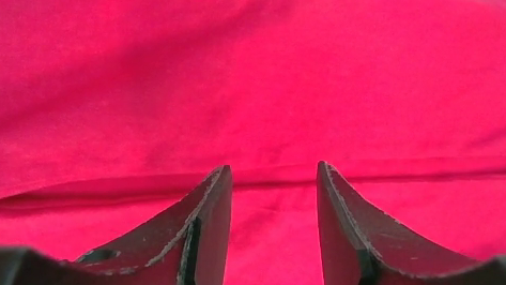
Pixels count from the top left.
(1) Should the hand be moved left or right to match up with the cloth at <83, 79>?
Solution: Left, no doubt.
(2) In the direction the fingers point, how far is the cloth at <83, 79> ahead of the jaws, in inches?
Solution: 2.0 in from the fingertips.
